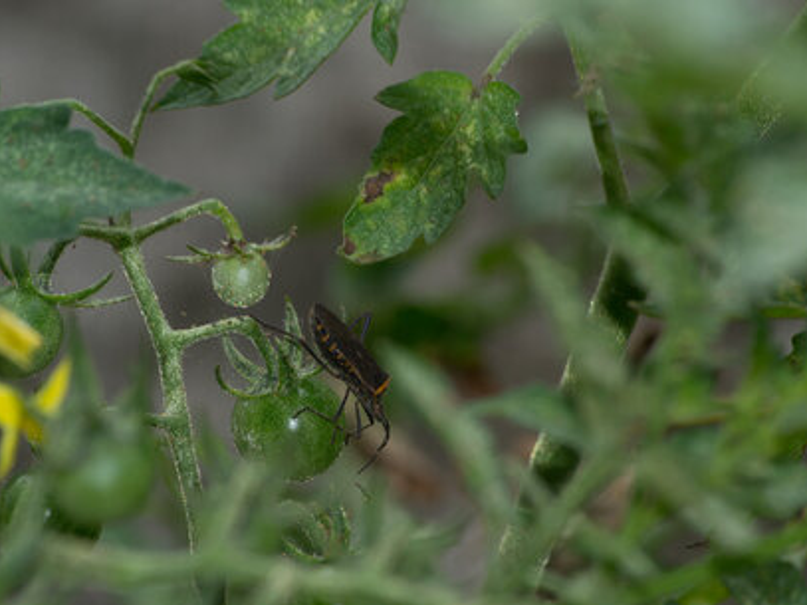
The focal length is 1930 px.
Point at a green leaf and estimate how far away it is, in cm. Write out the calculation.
Position in the image: (431, 161)
Endpoints: (351, 260), (494, 82)
Apparent size = √((494 − 351)² + (260 − 82)²) = 228 px
Physical size ≈ 3.2 cm
Depth = focal length × physical size / apparent size = 1930 × 3.2 / 228 = 27.1 cm
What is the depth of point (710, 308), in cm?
18.9
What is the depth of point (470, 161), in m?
0.270
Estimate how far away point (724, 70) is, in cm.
17.8
